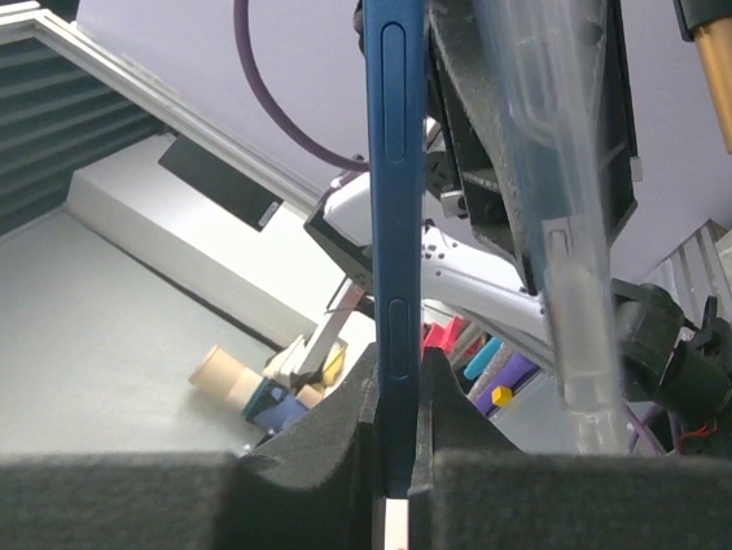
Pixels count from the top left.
Q: Camera-to-spot at pixel (162,26) range? Give it in meters. Use a full sentence.
A: Looking through the camera, the spot at pixel (162,26) is about 0.794 m away.
Q: how about the spot at pixel (213,358), is it farther than 4 m from the camera
A: no
Q: Does the camera see the spot at pixel (266,423) at a greater distance than the spot at pixel (711,213)?
A: yes
